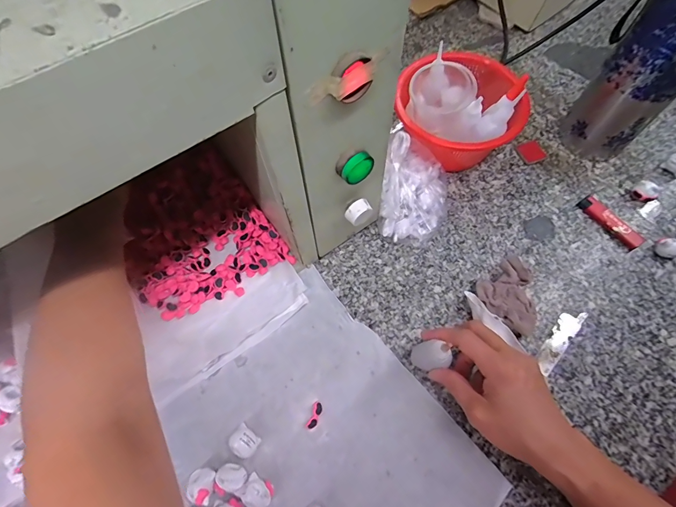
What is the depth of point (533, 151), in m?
0.460
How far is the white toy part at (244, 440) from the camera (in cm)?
32.0
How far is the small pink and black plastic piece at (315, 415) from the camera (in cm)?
33.5
